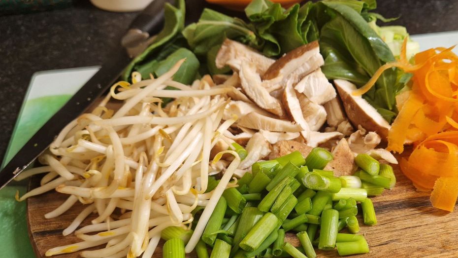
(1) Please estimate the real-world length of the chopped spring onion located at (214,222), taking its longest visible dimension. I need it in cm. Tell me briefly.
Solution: I'd say 3.4 cm.
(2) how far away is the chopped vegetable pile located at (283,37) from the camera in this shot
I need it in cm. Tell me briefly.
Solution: It's roughly 45.5 cm from the lens.
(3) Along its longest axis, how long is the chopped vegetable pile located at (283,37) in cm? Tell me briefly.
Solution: close to 19.9 cm
